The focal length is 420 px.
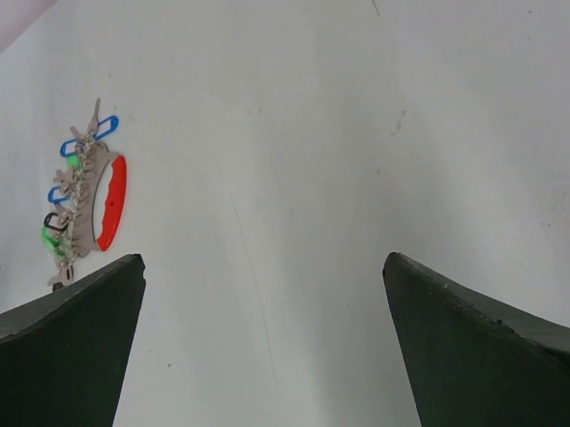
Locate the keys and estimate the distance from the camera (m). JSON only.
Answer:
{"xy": [75, 199], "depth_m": 0.535}

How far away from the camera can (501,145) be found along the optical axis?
0.302 meters

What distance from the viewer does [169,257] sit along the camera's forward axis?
0.442m

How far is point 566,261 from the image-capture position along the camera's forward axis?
0.275m

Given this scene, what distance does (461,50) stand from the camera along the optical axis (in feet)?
1.063

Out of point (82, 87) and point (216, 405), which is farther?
point (82, 87)

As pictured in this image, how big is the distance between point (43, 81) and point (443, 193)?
1.969ft

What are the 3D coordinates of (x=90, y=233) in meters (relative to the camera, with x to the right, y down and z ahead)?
(-0.246, 0.025, 0.512)

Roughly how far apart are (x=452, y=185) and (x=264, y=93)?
7.78 inches

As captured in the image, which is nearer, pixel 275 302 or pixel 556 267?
pixel 556 267

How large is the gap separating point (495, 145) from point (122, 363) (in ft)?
0.937

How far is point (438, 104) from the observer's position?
327 millimetres

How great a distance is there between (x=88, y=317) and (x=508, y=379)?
0.301 ft

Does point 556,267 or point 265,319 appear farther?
point 265,319

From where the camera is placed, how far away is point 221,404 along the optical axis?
1.270 ft

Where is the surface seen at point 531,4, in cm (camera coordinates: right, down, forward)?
(17.7, -15.0, 30.5)

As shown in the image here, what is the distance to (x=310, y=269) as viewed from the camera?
36.1cm

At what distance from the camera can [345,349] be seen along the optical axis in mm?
337
